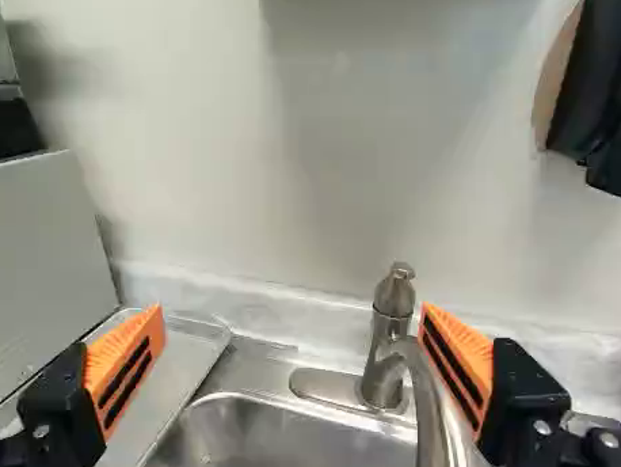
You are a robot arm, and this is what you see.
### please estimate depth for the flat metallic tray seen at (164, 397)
roughly 43.7 centimetres

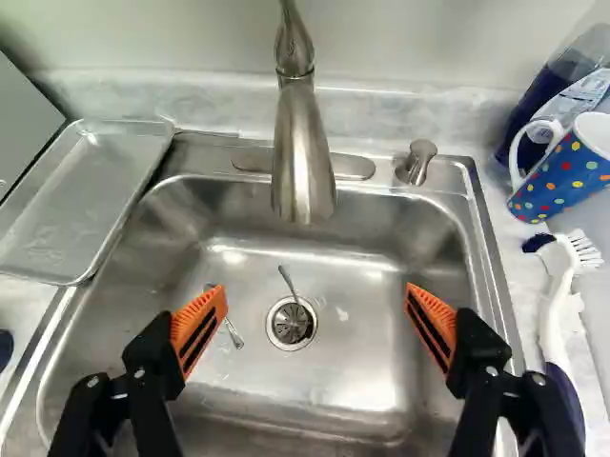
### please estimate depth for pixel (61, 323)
roughly 29.6 centimetres

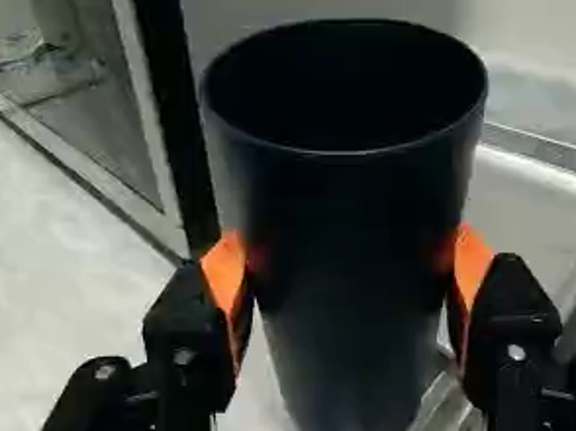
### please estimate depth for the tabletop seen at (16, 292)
roughly 40.6 centimetres

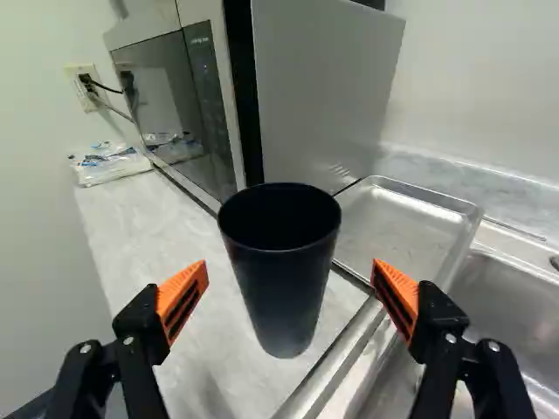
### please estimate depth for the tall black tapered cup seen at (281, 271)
roughly 12.8 centimetres

